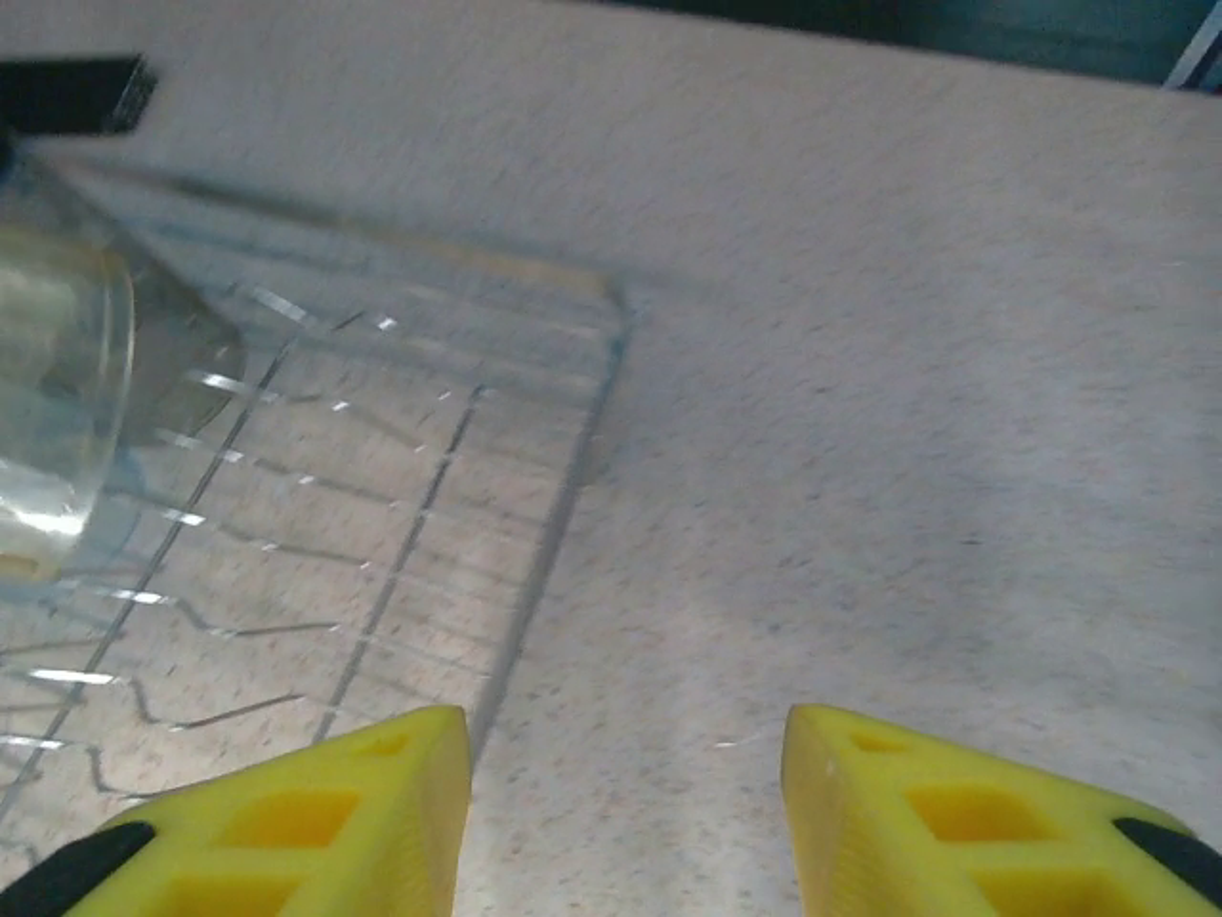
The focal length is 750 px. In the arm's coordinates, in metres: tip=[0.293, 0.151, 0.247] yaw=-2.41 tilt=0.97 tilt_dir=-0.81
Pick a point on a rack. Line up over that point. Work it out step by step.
Rack: at (401, 478)
Going straight down, the gripper lands at: (651, 839)
Error right in the image ≈ -0.121 m
Error up in the image ≈ 0.165 m
Image right, in the arm's axes = (cos(yaw), sin(yaw)) = (cos(-2.41), sin(-2.41)) = (-0.744, -0.668)
Image up, in the arm's axes = (-sin(yaw), cos(yaw)) = (0.668, -0.744)
Move = error right × image right + error up × image up = -0.121 × (-0.744, -0.668) + 0.165 × (0.668, -0.744) = (0.200, -0.042) m
Goal = tip + move = (0.293, 0.151) + (0.200, -0.042) = (0.493, 0.109) m
Distance to move = √(0.200² + (-0.042)²) = 0.204 m
Lined up before moving (within 0.02 m)? 0.204 ≥ 0.02, so no
